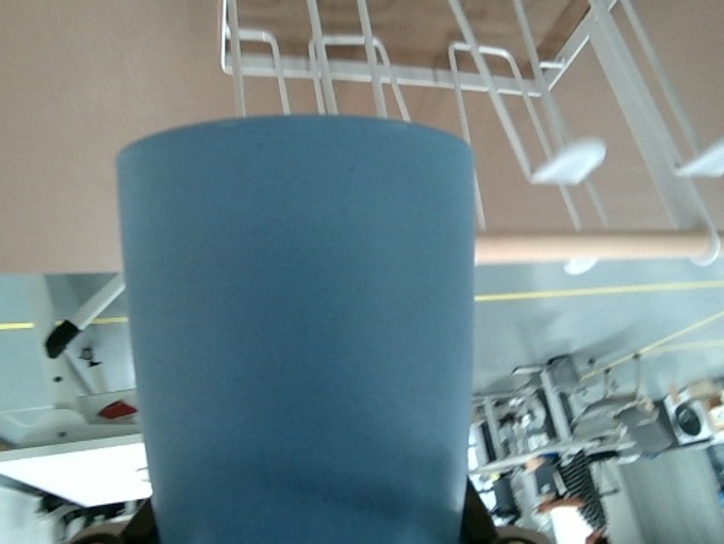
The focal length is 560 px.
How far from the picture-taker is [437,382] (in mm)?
100

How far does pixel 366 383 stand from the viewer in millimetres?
92

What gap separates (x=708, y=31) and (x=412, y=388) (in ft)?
1.372

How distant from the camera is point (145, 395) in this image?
0.100m

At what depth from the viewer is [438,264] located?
9.7 cm

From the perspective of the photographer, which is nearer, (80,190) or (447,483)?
(447,483)

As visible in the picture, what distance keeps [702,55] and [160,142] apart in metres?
0.452

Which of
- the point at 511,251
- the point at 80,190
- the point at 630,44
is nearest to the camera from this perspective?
the point at 511,251

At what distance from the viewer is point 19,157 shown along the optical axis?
15.18 inches

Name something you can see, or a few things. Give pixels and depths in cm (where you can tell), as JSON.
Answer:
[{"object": "light-blue cup", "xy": [302, 353], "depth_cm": 8.8}, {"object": "white wire rack", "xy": [396, 6]}]

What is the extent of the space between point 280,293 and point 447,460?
4.6cm

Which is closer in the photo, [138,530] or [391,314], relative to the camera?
[391,314]

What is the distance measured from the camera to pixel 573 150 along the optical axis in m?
0.208

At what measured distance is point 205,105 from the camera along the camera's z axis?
0.371m

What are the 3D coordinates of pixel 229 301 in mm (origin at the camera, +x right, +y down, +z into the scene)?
(-20, 4, 87)

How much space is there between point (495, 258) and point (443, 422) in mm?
153

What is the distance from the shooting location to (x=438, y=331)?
9.9cm

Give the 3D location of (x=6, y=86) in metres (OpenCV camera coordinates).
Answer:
(-0.211, -0.111, 0.330)
